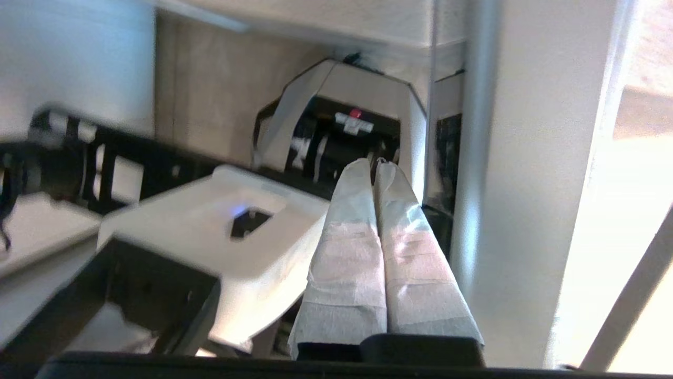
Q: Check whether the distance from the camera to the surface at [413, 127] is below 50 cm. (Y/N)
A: N
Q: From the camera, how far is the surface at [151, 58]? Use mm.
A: 1132 mm
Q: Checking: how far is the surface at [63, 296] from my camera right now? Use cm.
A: 21.3 cm
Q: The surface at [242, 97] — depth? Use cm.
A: 119.8 cm
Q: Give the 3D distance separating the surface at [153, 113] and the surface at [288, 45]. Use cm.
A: 57.5 cm
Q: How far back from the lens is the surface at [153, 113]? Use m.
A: 1.250 m
